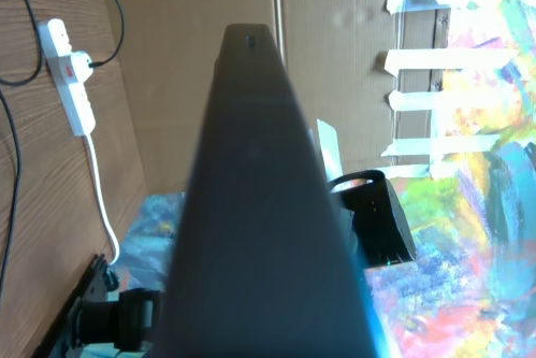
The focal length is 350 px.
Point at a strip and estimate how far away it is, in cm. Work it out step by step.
Pixel: (404, 58)
Edges: (386, 63), (509, 60)
Size in the image = sqrt((509 - 386)**2 + (63 - 60)**2) = 123 px
True size ~ 31.9 cm
Distance = focal length * true size / size in the image = 350 * 31.9 / 123 = 90.8 cm
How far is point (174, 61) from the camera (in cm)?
93.9
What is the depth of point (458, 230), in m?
1.09
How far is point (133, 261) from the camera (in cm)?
116.8
